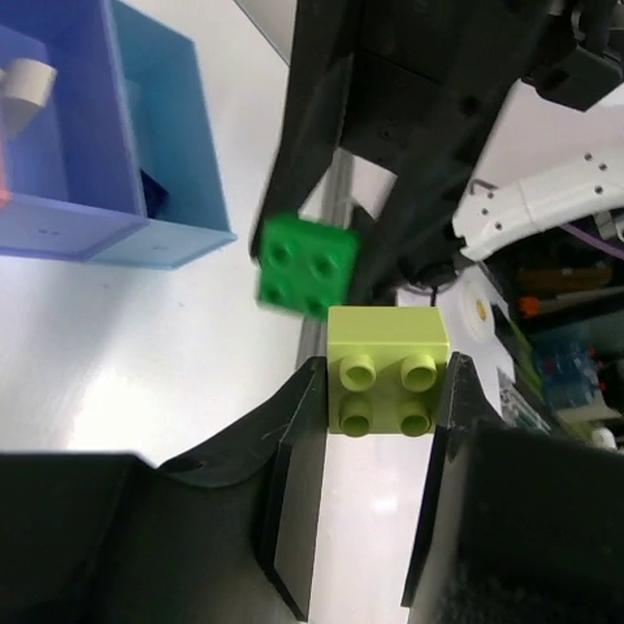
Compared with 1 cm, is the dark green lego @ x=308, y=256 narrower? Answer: no
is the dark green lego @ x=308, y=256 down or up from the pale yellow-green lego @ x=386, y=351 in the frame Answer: up
